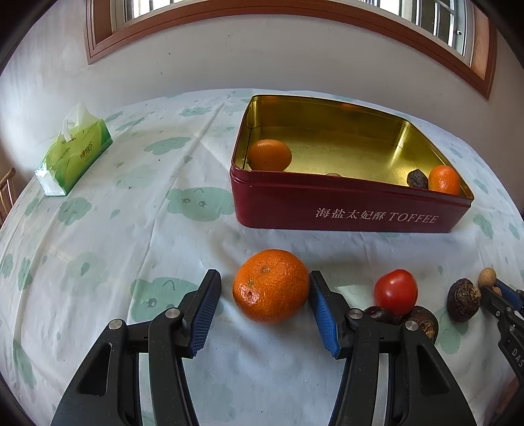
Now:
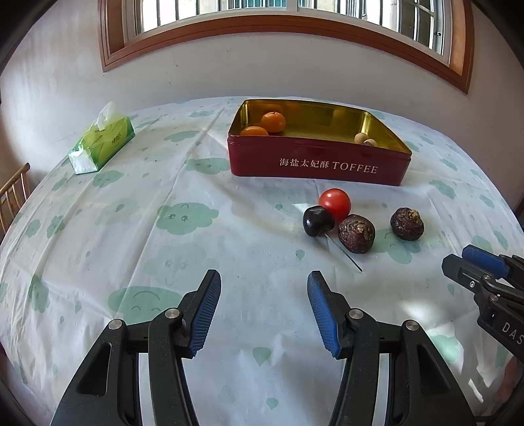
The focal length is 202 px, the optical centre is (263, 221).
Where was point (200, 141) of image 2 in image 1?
[191, 155]
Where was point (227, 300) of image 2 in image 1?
out of view
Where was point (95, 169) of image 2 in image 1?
[63, 193]
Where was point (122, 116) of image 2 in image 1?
[95, 119]
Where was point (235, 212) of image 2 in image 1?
hidden
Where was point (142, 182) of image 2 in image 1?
[111, 226]
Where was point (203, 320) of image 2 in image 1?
on the gripper
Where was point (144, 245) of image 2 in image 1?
hidden
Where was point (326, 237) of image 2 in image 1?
hidden
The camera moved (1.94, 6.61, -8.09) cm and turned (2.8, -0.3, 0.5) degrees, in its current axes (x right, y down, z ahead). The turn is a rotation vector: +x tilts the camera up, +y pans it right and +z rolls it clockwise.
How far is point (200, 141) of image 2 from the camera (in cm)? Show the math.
Match in image 1: (191, 155)
Lens distortion: too large to triangulate
Depth ≈ 30.2 cm
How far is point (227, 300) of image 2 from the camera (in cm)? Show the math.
Match in image 1: out of view, so can't triangulate
Depth ≈ 13.6 cm
